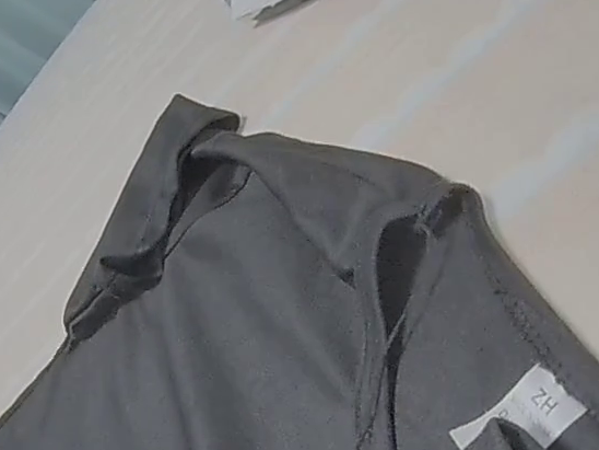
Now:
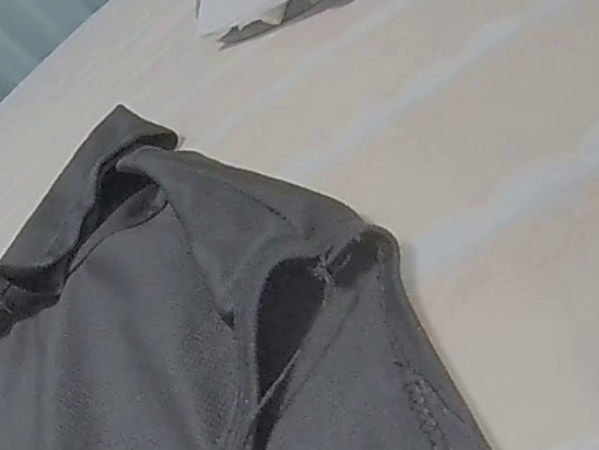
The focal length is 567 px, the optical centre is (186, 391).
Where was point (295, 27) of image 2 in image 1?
[328, 0]
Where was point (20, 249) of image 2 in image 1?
[112, 239]
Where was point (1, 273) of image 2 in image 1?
[103, 263]
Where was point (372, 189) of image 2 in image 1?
[442, 150]
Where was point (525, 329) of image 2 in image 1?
[593, 252]
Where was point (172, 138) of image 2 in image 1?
[236, 120]
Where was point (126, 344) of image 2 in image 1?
[245, 310]
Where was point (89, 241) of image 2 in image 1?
[179, 224]
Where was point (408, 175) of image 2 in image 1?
[471, 134]
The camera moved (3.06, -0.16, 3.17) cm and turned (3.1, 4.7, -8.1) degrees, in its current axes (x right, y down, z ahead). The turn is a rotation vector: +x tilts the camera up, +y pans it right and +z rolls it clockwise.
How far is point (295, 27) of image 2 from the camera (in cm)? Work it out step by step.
In image 1: (328, 0)
Lens distortion: too large to triangulate
Estimated depth ≈ 28.1 cm
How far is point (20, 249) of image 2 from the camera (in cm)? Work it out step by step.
In image 1: (112, 239)
Lens distortion: too large to triangulate
Estimated depth ≈ 29.2 cm
